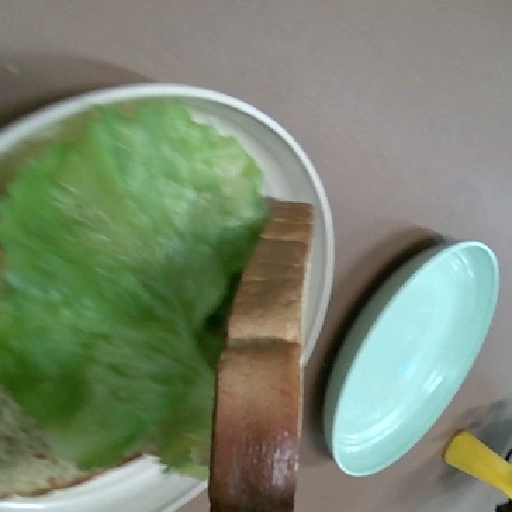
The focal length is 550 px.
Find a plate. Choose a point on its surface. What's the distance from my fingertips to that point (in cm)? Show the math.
Where the fingertips would meet: pixel (253, 511), depth ≈ 16.4 cm
Plate: pixel (410, 349), depth ≈ 44.3 cm
Forward = object depth - fingertip depth = 44.3 - 16.4 = 27.9 cm
Right of the fingertips ≈ 11.0 cm
Down from the fingertips ≈ -2.6 cm
Straight-line distance = √(forward² + right² + down²) = √(27.9² + 11.0² + (-2.6)²) = 30.1 cm
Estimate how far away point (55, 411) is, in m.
0.145
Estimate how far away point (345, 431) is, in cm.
42.5
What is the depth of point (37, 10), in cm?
16.2
